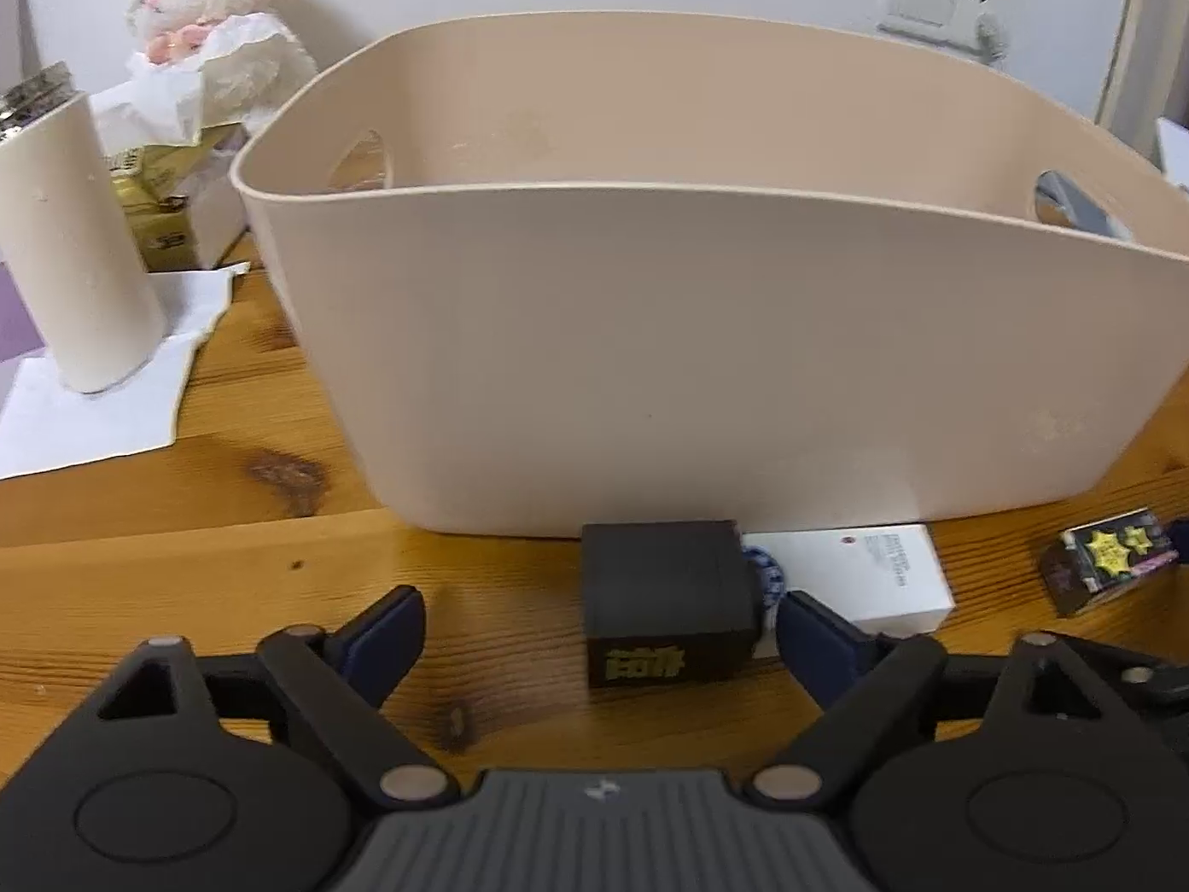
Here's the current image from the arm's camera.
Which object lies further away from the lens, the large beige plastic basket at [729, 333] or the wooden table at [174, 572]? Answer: The wooden table is farther.
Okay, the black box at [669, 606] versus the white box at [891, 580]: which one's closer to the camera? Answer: Looks like the black box.
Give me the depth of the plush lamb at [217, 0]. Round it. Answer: It's about 11 inches away.
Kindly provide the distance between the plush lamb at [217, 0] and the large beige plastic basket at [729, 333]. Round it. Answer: Somewhere around 17 inches.
